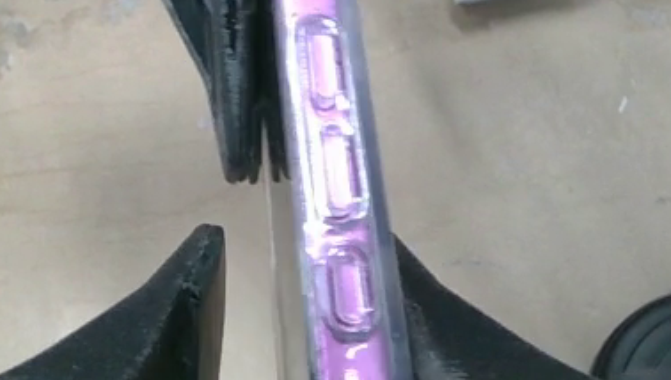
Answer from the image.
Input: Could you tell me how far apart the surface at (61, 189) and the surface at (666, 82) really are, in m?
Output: approx. 0.324 metres
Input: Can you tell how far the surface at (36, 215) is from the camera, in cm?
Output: approx. 41.8 centimetres
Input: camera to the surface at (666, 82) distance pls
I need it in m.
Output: approx. 0.390 metres
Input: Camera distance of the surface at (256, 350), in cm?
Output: approx. 36.5 centimetres
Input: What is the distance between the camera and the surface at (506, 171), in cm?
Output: approx. 38.4 centimetres
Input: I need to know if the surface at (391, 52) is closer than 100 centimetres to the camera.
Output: yep
